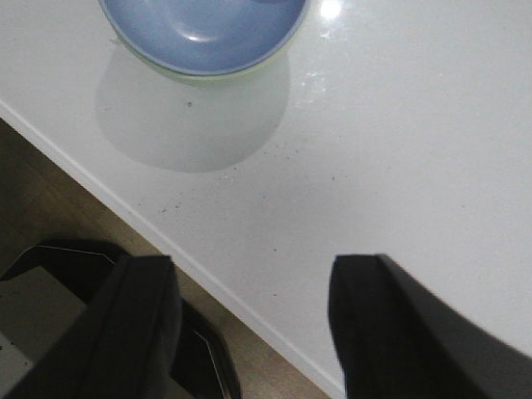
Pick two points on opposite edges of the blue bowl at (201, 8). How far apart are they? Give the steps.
Physical size ≈ 12.6 cm
Edges: (103, 9), (305, 9)
Apparent size = 305 - 103 = 202 px
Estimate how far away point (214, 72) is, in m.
0.30
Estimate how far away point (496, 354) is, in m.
0.08
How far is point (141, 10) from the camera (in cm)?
33.9
